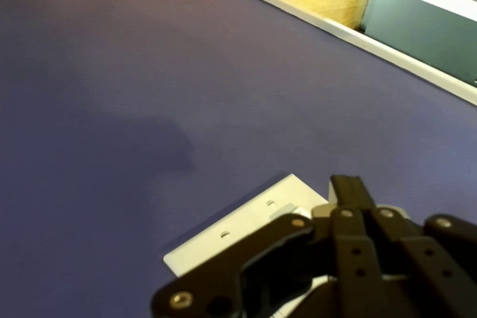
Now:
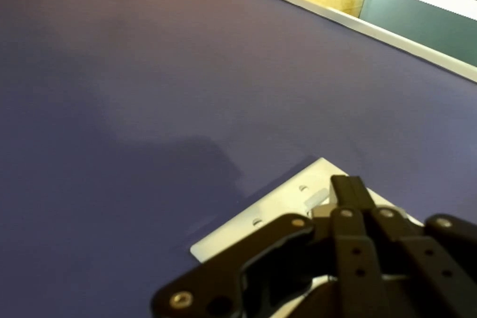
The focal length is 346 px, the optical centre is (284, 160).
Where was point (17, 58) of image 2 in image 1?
[19, 72]
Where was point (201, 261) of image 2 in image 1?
[176, 270]
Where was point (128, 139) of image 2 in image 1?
[116, 154]
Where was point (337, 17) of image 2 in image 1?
[329, 27]
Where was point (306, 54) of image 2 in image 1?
[294, 66]
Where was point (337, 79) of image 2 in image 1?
[319, 92]
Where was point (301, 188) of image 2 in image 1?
[268, 203]
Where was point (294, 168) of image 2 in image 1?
[266, 182]
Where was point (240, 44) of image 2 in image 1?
[230, 56]
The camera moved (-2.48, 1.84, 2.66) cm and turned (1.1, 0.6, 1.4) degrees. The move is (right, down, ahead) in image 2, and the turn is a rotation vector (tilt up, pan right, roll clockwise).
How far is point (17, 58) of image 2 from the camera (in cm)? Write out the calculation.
Same point in image 1: (19, 72)
Lens distortion: small
Corrected for the turn = (19, 72) rotated by (-1.1, -0.6, -1.4) degrees = (12, 85)
Parallax in y = 85 − 58 = 27 px
Pixels from centre = 85 − 160 = -75 px
Depth = (focal length × move down − pixels from centre × move ahead) ÷ parallax = (346 × 1.84 − (-75) × 2.66) ÷ 27 = (636.64 − (-199.5)) ÷ 27 = 836.14 ÷ 27 = 31.0 cm
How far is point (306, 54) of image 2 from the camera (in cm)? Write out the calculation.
Same point in image 1: (294, 66)
Lens distortion: small
Corrected for the turn = (294, 66) rotated by (-1.1, -0.6, -1.4) degrees = (288, 73)
Parallax in y = 73 − 54 = 19 px
Pixels from centre = 73 − 160 = -87 px
Depth = (focal length × move down − pixels from centre × move ahead) ÷ parallax = (346 × 1.84 − (-87) × 2.66) ÷ 19 = (636.64 − (-231.42)) ÷ 19 = 868.06 ÷ 19 = 45.7 cm
